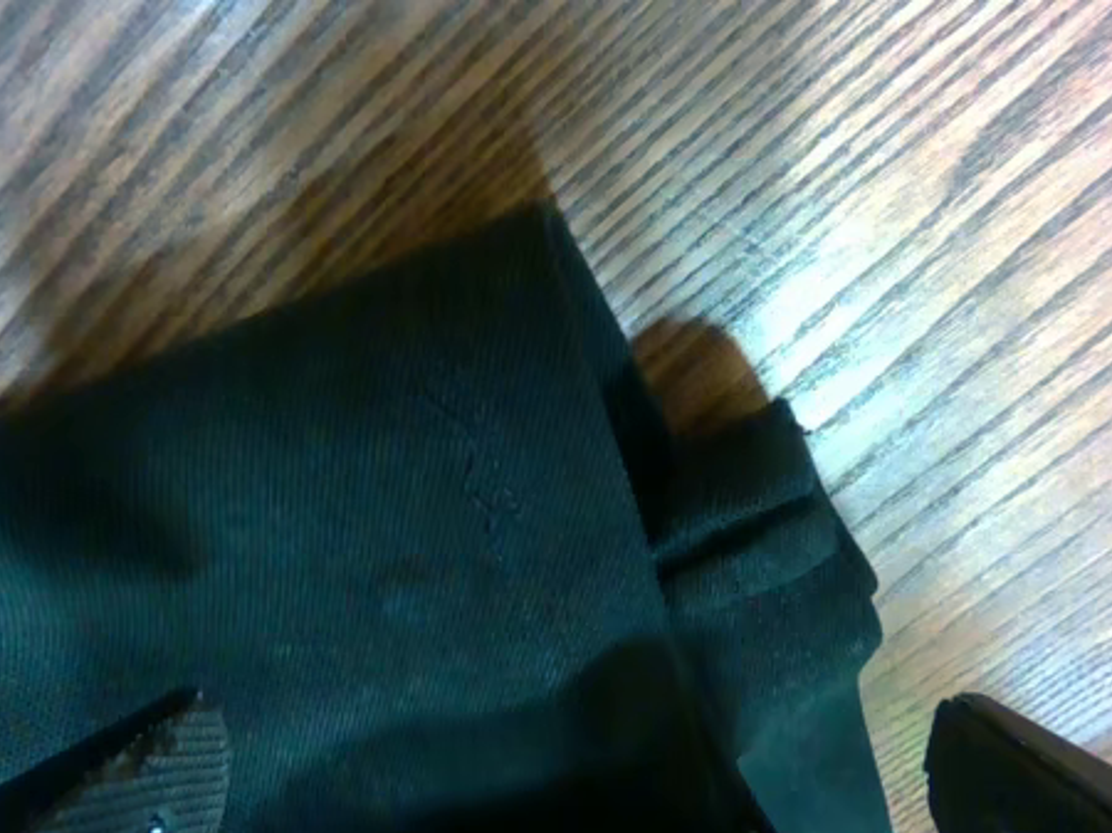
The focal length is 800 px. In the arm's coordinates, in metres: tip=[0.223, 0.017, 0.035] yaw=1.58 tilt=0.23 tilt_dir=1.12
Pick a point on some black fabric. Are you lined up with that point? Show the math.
Black fabric: at (366, 520)
Spot straight below the gripper: (538, 586)
Offset right in the picture ~ -0.023 m
Offset up in the picture ~ 0.012 m
Picture right, in the arm's axes = (cos(yaw), sin(yaw)) = (cos(1.58), sin(1.58)) = (-0.009, 1.000)
Picture up, in the arm's axes = (-sin(yaw), cos(yaw)) = (-1.000, -0.009)
Move = offset right * picture right + offset up * picture up = -0.023 * (-0.009, 1.000) + 0.012 * (-1.000, -0.009) = (-0.012, -0.023) m
New position = tip + move = (0.223, 0.017) + (-0.012, -0.023) = (0.211, -0.006) m
Length of the move = sqrt((-0.012)**2 + (-0.023)**2) = 0.026 m
Lined up (within 0.02 m)? 0.026 >= 0.02, so no
